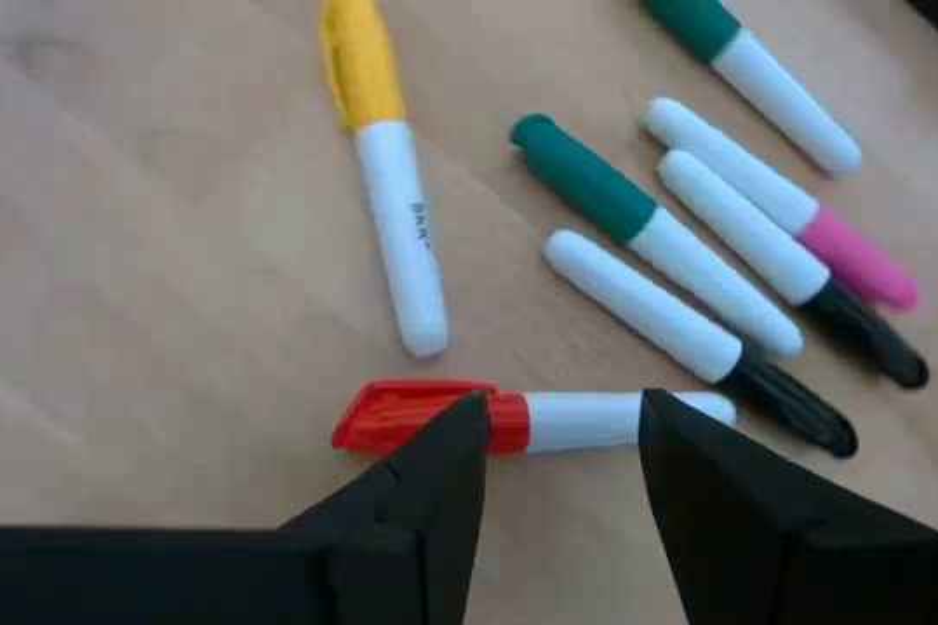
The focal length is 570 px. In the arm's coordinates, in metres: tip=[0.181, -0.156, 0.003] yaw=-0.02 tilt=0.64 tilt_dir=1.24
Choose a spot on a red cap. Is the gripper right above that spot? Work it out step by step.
Red cap: pixel (507, 423)
Where the gripper would land: (537, 415)
Error right in the image ≈ -0.007 m
Error up in the image ≈ -0.002 m
Image right, in the arm's axes = (cos(yaw), sin(yaw)) = (cos(-0.02), sin(-0.02)) = (1.000, -0.020)
Image up, in the arm's axes = (-sin(yaw), cos(yaw)) = (0.020, 1.000)
Move = error right × image right + error up × image up = -0.007 × (1.000, -0.020) + (-0.002) × (0.020, 1.000) = (-0.007, -0.002) m
Target = tip + move = (0.181, -0.156) + (-0.007, -0.002) = (0.174, -0.158) m
Length of the move = √((-0.007)² + (-0.002)²) = 0.007 m
Lined up (within 0.02 m)? 0.007 < 0.02, so yes
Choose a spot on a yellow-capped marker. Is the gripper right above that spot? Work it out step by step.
Yellow-capped marker: pixel (385, 208)
Where the gripper would land: (537, 415)
Error right in the image ≈ -0.035 m
Error up in the image ≈ 0.045 m
Image right, in the arm's axes = (cos(yaw), sin(yaw)) = (cos(-0.02), sin(-0.02)) = (1.000, -0.020)
Image up, in the arm's axes = (-sin(yaw), cos(yaw)) = (0.020, 1.000)
Move = error right × image right + error up × image up = -0.035 × (1.000, -0.020) + 0.045 × (0.020, 1.000) = (-0.034, 0.046) m
Target = tip + move = (0.181, -0.156) + (-0.034, 0.046) = (0.147, -0.110) m
Length of the move = √((-0.034)² + 0.046²) = 0.057 m
Lined up (within 0.02 m)? 0.057 ≥ 0.02, so no
